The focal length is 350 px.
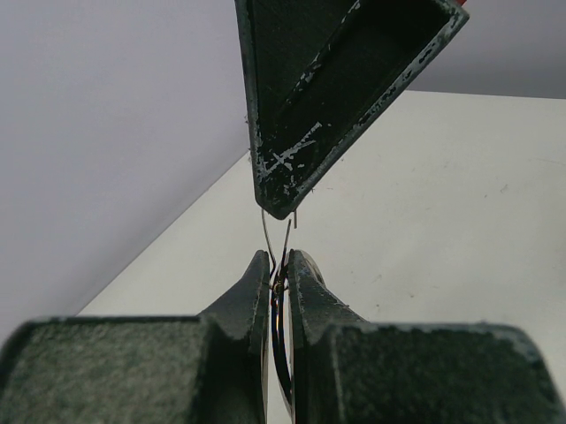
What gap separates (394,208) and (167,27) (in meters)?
0.540

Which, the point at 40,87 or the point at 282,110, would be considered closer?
the point at 282,110

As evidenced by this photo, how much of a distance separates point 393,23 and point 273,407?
10.2cm

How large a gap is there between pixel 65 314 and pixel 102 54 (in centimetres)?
50.6

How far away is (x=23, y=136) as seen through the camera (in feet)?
1.861

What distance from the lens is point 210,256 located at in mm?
624

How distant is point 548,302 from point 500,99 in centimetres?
37.6

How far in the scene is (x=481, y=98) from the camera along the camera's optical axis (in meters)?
0.599

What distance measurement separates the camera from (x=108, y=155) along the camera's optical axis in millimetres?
657

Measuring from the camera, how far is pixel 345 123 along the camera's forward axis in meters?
0.108

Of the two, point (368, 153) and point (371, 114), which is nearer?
point (371, 114)

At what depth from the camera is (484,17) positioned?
0.574 metres

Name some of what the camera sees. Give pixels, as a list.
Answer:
- keyring (276, 233)

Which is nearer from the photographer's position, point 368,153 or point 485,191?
point 485,191

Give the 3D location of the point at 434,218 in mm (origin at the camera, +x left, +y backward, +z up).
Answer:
(-209, -478, -4)

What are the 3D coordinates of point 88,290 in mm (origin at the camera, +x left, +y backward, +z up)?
(399, -706, -153)

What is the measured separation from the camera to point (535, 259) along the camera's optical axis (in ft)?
1.263

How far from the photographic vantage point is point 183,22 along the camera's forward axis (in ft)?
2.207
